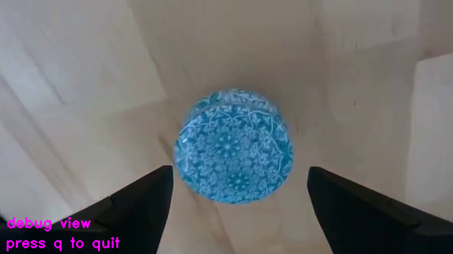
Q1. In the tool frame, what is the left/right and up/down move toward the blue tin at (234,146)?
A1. Left by 0.004 meters, then up by 0.010 meters

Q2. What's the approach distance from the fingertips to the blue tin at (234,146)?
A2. 0.009 meters

